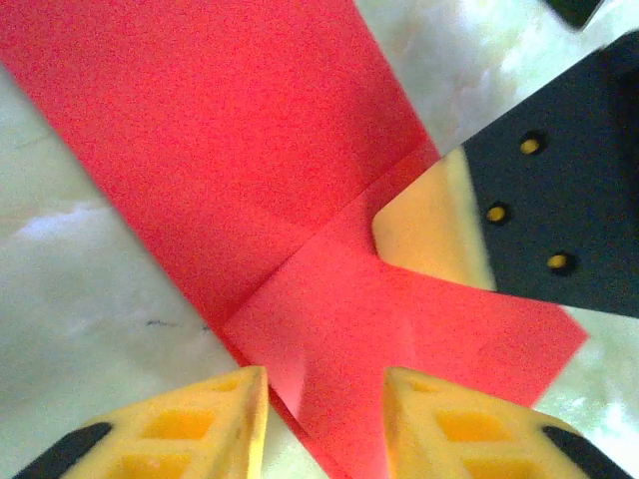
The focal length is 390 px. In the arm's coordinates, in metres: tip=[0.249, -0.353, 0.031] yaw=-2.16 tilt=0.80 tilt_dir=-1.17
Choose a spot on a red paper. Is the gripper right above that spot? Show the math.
Red paper: pixel (247, 130)
Spot straight below the gripper: (293, 351)
Error right in the image ≈ -0.017 m
Error up in the image ≈ 0.061 m
Image right, in the arm's axes = (cos(yaw), sin(yaw)) = (cos(-2.16), sin(-2.16)) = (-0.556, -0.831)
Image up, in the arm's axes = (-sin(yaw), cos(yaw)) = (0.831, -0.556)
Move = error right * image right + error up * image up = -0.017 * (-0.556, -0.831) + 0.061 * (0.831, -0.556) = (0.060, -0.020) m
New position = tip + move = (0.249, -0.353) + (0.060, -0.020) = (0.309, -0.373) m
Distance to move = sqrt(0.060^2 + (-0.020)^2) = 0.063 m
Lined up (within 0.02 m)? 0.063 >= 0.02, so no
